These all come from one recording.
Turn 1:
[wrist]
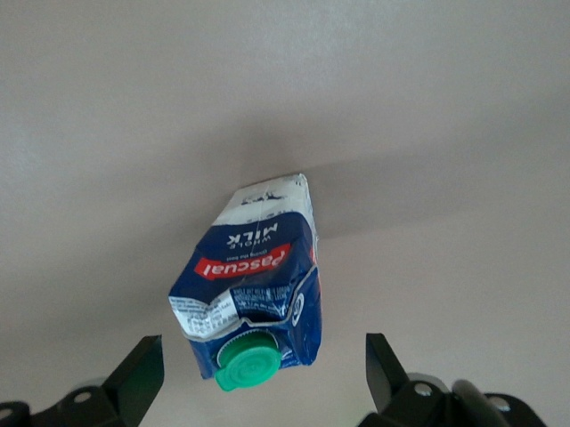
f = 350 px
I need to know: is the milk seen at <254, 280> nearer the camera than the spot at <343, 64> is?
yes

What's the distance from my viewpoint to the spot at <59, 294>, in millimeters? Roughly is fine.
400

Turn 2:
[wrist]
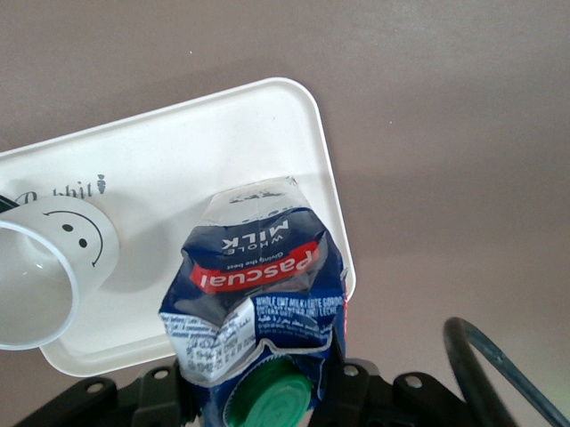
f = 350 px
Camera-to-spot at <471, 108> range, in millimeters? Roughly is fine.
298

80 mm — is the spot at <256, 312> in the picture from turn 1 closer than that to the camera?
no

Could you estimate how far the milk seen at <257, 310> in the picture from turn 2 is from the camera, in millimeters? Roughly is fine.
100

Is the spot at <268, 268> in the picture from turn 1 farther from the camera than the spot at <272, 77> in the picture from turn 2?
no

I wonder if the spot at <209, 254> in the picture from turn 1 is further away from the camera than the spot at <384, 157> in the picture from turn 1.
no

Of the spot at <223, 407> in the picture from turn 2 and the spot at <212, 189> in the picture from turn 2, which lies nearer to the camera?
spot at <223, 407> in the picture from turn 2

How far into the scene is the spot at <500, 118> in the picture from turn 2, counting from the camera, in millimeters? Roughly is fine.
302

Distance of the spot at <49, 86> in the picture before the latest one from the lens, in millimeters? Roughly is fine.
319

